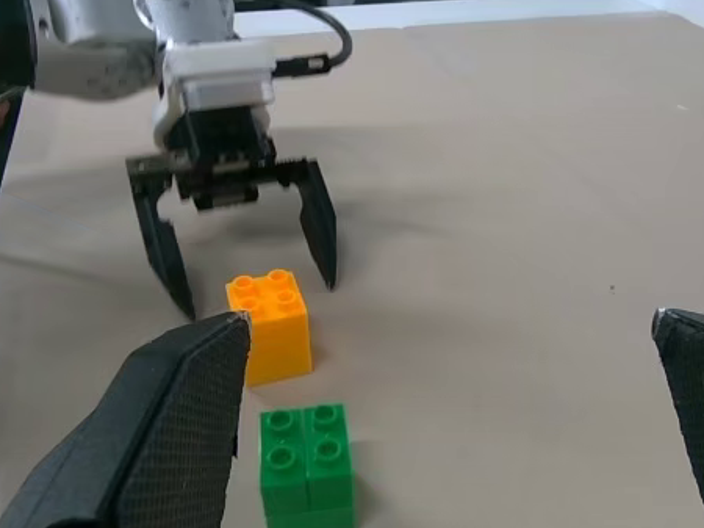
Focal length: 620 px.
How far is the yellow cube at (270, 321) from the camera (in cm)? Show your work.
Actual size ≈ 4.6 cm
Endpoints: (261, 278), (283, 377)
Apparent size = √((283 - 261)² + (377 - 278)²) = 101 px
Distance from the camera = focal length × actual size / apparent size = 620 × 4.6 / 101 = 28.2 cm
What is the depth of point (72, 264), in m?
0.344
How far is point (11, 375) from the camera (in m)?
0.279
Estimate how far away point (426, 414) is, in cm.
26.7
